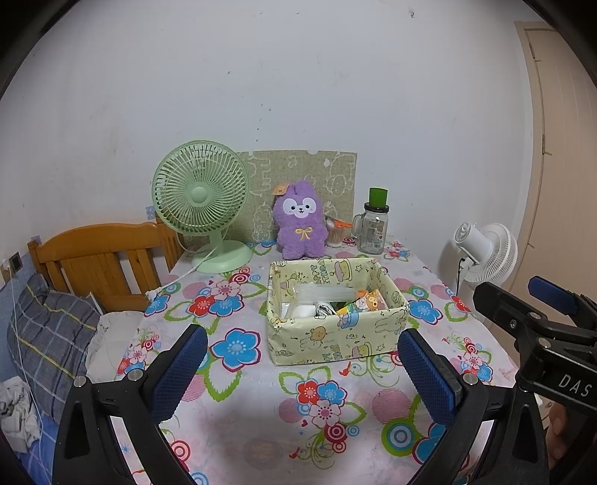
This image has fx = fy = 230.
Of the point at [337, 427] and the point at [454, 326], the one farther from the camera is the point at [454, 326].
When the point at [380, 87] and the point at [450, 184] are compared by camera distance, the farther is the point at [450, 184].
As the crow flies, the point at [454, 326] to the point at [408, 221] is 19.3 in.
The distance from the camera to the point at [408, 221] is 30.1 in.
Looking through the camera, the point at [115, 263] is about 25.2 in away.
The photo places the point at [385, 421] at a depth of 8.9 in.
